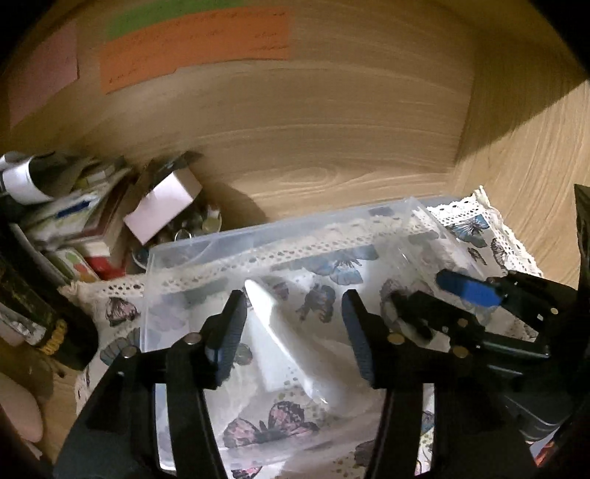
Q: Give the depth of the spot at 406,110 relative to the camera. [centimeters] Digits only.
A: 25.2
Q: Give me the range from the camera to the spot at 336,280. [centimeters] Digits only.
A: 23.0
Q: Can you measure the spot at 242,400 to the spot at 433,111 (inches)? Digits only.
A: 16.7
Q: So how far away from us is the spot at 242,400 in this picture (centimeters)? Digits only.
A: 14.0
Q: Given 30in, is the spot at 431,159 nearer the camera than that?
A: yes
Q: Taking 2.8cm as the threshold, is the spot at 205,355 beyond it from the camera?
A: yes
